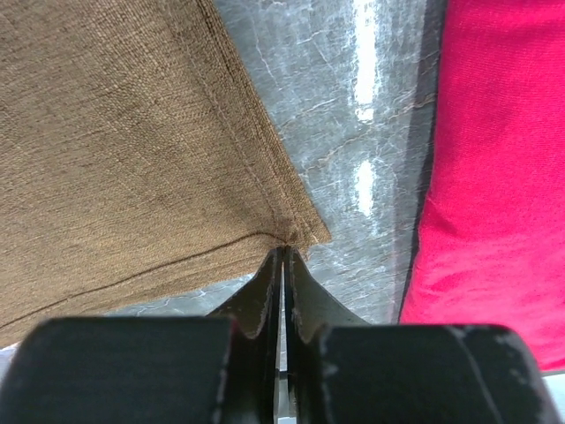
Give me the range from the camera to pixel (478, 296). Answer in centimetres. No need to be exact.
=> The camera depth at pixel (478, 296) is 18cm.
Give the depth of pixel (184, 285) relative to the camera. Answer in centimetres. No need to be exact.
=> From the viewpoint of this photo, pixel (184, 285) is 19cm away.
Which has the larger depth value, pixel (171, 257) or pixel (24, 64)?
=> Checking pixel (171, 257) against pixel (24, 64), the farther from the camera turns out to be pixel (171, 257).
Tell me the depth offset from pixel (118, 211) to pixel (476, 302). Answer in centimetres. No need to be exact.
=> Pixel (476, 302) is farther from the camera than pixel (118, 211) by 4cm.
